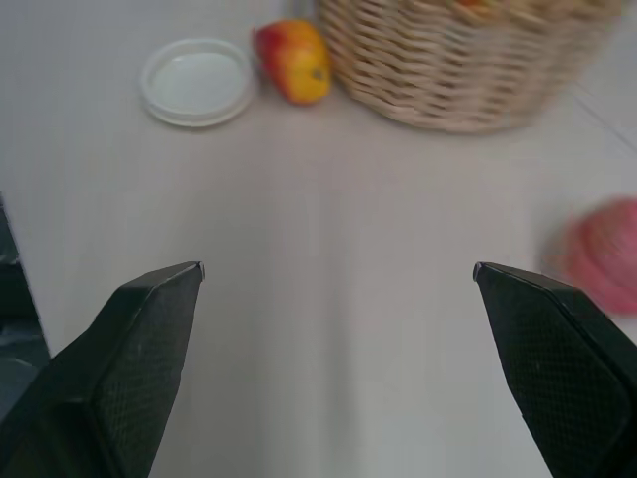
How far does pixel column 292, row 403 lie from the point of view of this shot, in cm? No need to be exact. 21 cm
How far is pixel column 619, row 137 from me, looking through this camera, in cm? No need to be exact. 30 cm
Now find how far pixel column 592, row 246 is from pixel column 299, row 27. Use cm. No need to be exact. 23 cm
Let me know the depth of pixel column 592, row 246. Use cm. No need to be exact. 21 cm
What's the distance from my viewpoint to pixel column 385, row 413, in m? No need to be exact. 0.20 m
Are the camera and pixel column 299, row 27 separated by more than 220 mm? yes
